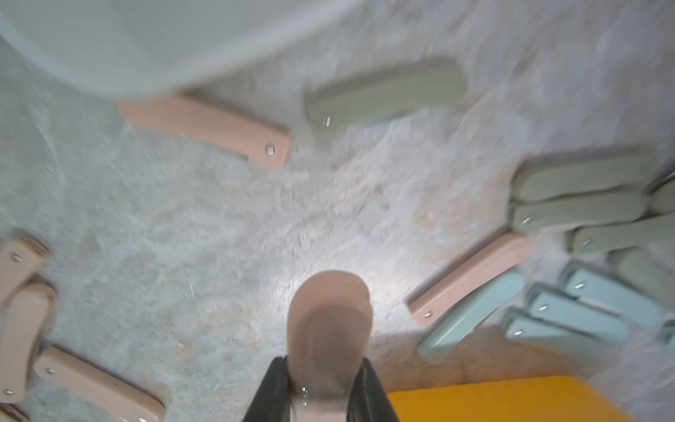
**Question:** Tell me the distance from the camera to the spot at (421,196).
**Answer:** about 19.1 cm

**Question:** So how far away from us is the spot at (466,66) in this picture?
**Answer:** about 16.7 cm

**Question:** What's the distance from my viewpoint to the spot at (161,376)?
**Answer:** about 20.8 cm

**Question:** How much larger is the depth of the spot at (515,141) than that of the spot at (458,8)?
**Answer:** about 2.9 cm

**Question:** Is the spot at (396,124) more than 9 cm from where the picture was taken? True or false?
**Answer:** true

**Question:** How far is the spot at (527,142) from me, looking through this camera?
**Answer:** about 18.8 cm

